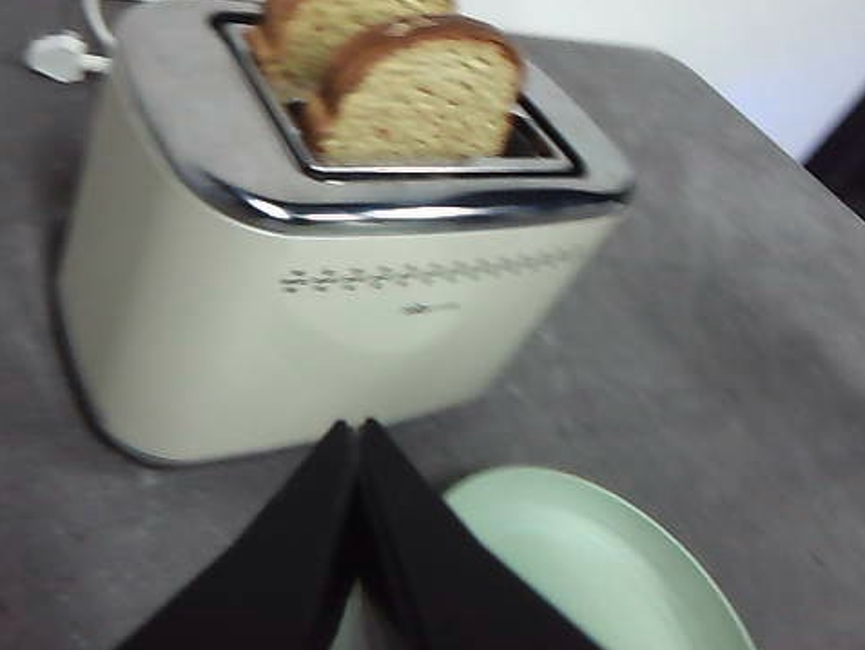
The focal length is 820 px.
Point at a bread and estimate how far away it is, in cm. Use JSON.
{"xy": [423, 88], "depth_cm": 35.1}
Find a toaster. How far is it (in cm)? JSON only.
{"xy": [258, 293], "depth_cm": 31.8}
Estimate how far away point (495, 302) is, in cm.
40.3
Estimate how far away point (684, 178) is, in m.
0.902
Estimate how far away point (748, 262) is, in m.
0.811
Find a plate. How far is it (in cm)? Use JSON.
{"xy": [588, 551], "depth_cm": 46.3}
